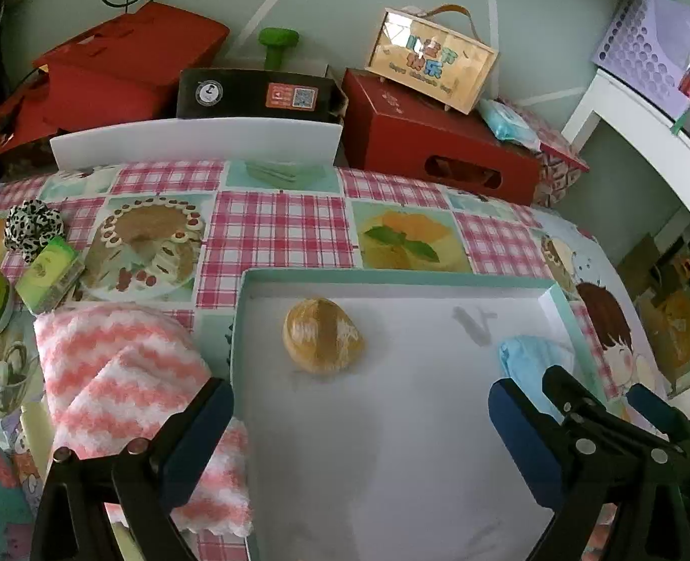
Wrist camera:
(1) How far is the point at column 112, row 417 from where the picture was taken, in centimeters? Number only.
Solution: 10.0
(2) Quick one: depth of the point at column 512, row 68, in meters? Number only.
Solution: 0.501
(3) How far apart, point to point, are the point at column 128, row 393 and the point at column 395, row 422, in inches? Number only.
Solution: 6.0
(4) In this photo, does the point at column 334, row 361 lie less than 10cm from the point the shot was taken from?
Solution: no
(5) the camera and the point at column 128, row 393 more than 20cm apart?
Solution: no
